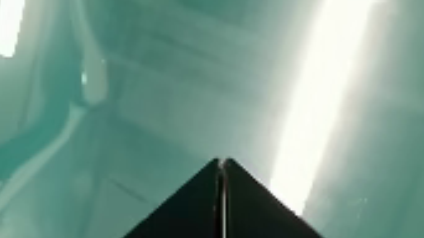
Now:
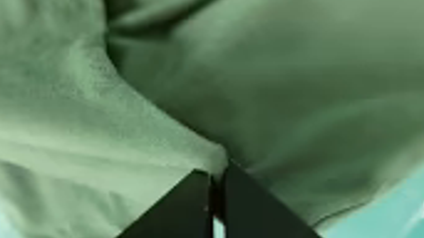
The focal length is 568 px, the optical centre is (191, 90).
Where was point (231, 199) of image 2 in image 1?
on the gripper
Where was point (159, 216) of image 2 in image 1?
on the gripper
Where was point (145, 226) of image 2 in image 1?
on the gripper
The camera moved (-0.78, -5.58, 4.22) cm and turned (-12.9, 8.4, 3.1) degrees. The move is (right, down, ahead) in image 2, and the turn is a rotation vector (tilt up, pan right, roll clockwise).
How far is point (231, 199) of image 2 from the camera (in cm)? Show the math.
Match in image 1: it moves with the camera, so can't triangulate
Depth by eye ≈ 13.6 cm
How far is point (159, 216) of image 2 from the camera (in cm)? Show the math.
Match in image 1: it moves with the camera, so can't triangulate
Depth by eye ≈ 12.5 cm
